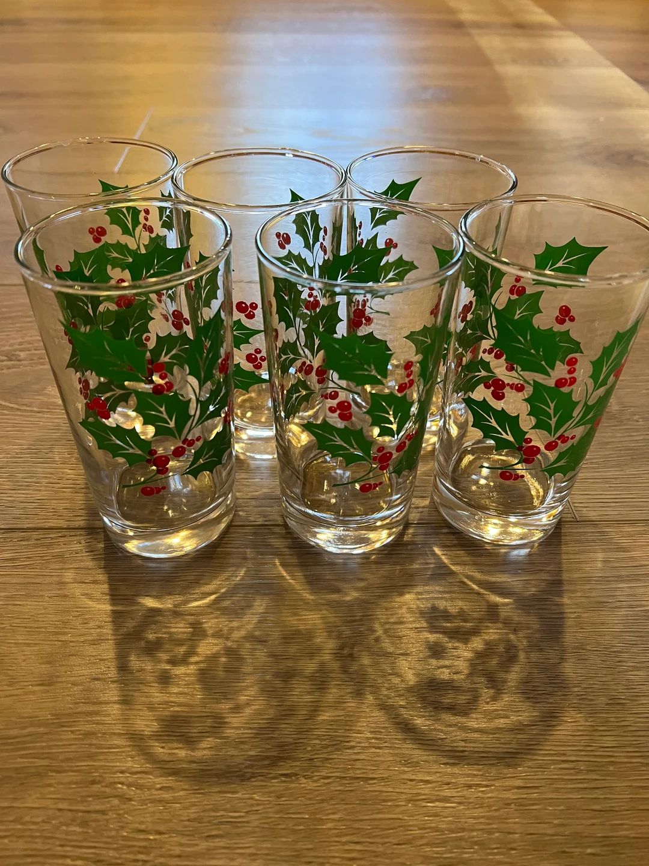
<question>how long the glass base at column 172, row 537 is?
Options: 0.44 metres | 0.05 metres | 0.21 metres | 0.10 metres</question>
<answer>0.05 metres</answer>
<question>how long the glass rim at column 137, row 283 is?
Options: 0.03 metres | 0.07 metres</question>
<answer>0.07 metres</answer>
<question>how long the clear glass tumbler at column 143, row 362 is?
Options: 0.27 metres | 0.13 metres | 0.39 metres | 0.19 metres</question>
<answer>0.13 metres</answer>
